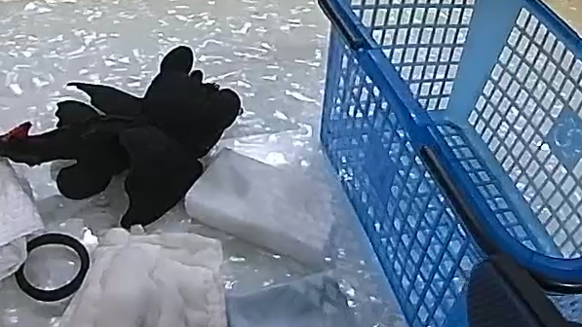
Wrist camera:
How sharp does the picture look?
It looks rather soft and grainy, with bright glints reflecting off the surface.
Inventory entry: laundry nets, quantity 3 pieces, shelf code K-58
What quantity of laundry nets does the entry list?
3 pieces
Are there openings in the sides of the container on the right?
Yes, lots of them.
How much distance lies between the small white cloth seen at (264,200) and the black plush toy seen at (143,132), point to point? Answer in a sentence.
The segment joining the small white cloth seen at (264,200) and the black plush toy seen at (143,132) has a length of 9.1 cm.
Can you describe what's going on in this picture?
A black plush toy lies on a shiny, pale surface beside a white block-like object, some white cloth-like items and a black ring. A blue plastic basket with lattice sides stands to the right.
